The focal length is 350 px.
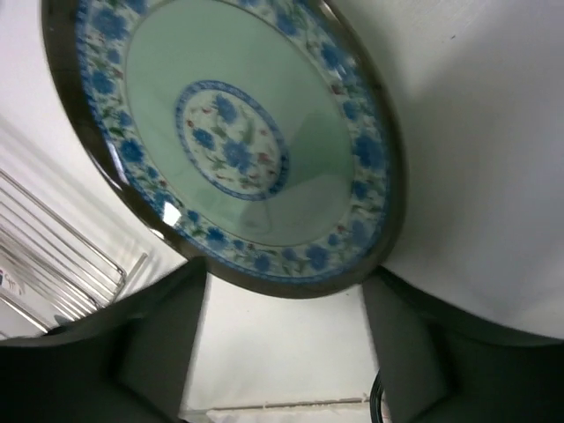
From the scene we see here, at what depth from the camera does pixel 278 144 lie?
129mm

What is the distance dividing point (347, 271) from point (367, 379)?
0.116 m

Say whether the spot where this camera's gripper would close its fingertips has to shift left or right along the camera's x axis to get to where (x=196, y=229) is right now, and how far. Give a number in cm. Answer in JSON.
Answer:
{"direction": "left", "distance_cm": 4.6}

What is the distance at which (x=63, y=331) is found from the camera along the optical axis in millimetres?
72

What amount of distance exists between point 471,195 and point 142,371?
4.06 inches

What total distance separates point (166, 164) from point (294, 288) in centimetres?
8.6

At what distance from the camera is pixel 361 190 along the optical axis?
11.8 centimetres

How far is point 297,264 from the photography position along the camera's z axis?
15.9cm

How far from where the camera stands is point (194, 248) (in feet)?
0.611

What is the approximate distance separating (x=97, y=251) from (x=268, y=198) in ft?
0.746

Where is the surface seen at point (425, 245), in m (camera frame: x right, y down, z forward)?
(0.050, 0.011, 0.127)

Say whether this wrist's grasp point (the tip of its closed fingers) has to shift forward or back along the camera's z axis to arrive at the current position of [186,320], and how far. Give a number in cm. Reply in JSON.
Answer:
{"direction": "back", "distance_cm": 3.6}

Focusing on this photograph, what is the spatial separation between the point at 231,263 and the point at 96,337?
11.5 cm

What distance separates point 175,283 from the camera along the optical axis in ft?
0.356

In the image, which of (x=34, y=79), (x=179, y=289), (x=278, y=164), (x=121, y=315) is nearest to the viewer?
(x=121, y=315)

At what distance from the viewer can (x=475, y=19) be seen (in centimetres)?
7.9

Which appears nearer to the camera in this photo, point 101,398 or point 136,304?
point 101,398

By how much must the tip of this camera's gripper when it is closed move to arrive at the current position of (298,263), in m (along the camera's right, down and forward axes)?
(0.007, 0.000, 0.009)

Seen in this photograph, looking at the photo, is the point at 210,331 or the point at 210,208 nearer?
the point at 210,208

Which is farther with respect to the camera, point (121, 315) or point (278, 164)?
point (278, 164)

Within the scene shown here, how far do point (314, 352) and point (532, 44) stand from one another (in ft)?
0.666

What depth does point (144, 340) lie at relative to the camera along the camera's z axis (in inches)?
3.19

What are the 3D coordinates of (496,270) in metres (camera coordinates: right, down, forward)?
(0.072, 0.019, 0.119)

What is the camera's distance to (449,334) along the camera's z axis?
0.069 meters

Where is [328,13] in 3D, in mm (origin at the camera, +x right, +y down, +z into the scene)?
(10, -50, 85)

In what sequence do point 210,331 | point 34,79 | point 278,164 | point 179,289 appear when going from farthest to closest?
1. point 210,331
2. point 34,79
3. point 278,164
4. point 179,289

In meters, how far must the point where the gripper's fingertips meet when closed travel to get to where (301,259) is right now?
0.012
